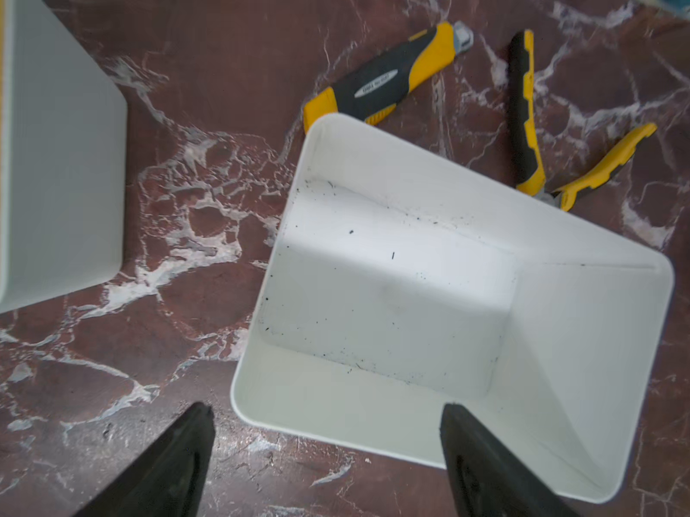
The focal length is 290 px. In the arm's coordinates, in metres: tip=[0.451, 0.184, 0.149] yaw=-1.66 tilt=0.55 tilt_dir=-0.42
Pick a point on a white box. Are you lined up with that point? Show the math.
White box: at (441, 291)
Where the gripper would land: (293, 336)
Offset right in the picture ≈ 0.122 m
Offset up in the picture ≈ 0.030 m
Picture right, in the arm's axes = (cos(yaw), sin(yaw)) = (cos(-1.66), sin(-1.66)) = (-0.089, -0.996)
Picture up, in the arm's axes = (-sin(yaw), cos(yaw)) = (0.996, -0.089)
Move = offset right × picture right + offset up × picture up = 0.122 × (-0.089, -0.996) + 0.030 × (0.996, -0.089) = (0.019, -0.124) m
New position = tip + move = (0.451, 0.184) + (0.019, -0.124) = (0.470, 0.060) m
Length of the move = √(0.019² + (-0.124)²) = 0.125 m
Lined up (within 0.02 m)? 0.125 ≥ 0.02, so no
